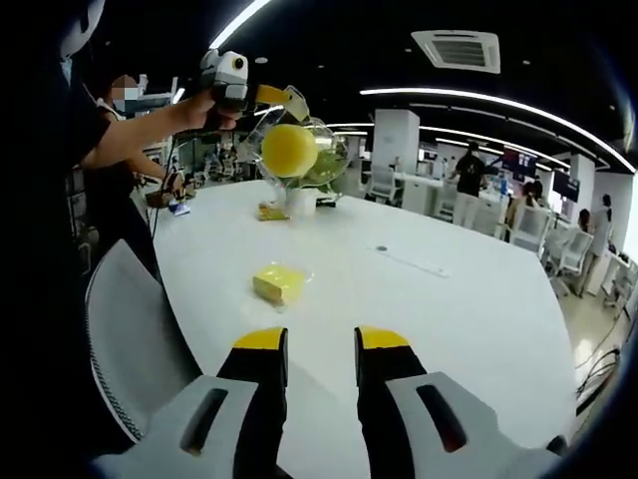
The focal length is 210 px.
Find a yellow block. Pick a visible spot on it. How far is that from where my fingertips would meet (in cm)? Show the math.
Where the fingertips would meet: at (337, 321), depth ≈ 12.8 cm
Yellow block: at (279, 284), depth ≈ 40.3 cm
Ahead = object depth − fingertip depth = 40.3 − 12.8 = 27.5 cm
Right of the fingertips ≈ -9.1 cm
Down from the fingertips ≈ 4.1 cm
Total distance = √(ahead² + right² + down²) = √(27.5² + (-9.1)² + 4.1²) = 29.3 cm
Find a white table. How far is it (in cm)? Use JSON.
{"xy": [449, 309], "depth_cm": 38.5}
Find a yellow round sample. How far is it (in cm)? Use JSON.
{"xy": [290, 150], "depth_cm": 24.6}
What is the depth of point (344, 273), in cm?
52.6
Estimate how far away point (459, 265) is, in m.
0.564
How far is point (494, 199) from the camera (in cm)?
226.1
